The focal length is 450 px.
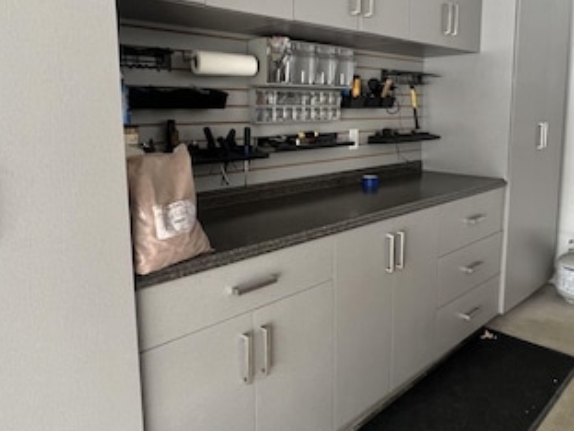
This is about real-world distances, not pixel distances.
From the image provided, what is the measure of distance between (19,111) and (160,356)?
684mm

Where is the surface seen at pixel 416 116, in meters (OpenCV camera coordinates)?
(0.84, -0.65, 2.78)

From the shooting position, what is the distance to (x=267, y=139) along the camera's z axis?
209cm

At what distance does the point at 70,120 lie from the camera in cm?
97

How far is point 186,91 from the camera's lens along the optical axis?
1.68 metres

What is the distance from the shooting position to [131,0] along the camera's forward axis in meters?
1.35

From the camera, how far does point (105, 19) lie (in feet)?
3.21

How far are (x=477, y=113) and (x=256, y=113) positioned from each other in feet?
4.50

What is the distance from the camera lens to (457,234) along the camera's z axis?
7.11ft

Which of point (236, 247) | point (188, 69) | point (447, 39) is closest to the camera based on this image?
point (236, 247)

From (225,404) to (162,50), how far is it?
1214 millimetres

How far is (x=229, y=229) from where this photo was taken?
61.5 inches

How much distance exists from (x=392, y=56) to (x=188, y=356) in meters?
2.08

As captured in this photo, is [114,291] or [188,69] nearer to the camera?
[114,291]

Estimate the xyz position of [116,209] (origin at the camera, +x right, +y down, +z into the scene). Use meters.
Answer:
(-0.39, -0.02, 1.07)

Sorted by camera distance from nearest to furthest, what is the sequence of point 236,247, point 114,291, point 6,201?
point 6,201, point 114,291, point 236,247

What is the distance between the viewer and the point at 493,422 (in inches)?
76.0

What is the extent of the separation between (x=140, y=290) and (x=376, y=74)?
1921mm

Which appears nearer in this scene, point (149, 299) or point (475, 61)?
point (149, 299)

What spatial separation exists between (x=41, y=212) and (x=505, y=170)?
232 centimetres

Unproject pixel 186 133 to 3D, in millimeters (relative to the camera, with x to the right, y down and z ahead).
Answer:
(-402, -346, 1827)

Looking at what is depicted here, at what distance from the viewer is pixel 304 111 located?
2138 millimetres

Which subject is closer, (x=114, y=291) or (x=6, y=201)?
(x=6, y=201)
